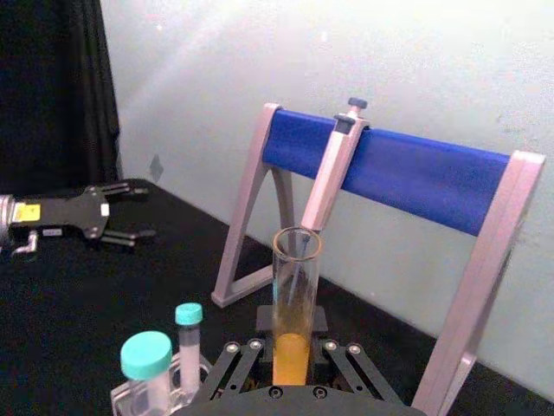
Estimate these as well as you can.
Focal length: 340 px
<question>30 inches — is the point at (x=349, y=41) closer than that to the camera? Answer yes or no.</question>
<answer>yes</answer>
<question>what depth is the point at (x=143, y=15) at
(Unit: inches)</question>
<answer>Its depth is about 29.3 inches.</answer>
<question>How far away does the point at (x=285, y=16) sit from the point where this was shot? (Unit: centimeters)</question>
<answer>Approximately 49.8 centimeters.</answer>
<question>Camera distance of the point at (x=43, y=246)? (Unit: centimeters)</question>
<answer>The depth is 58.1 centimeters.</answer>
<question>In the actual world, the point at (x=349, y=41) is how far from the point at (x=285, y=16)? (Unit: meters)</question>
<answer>About 0.119 meters apart.</answer>
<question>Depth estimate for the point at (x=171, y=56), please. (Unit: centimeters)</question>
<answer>The point at (x=171, y=56) sits about 71.2 centimeters away.</answer>
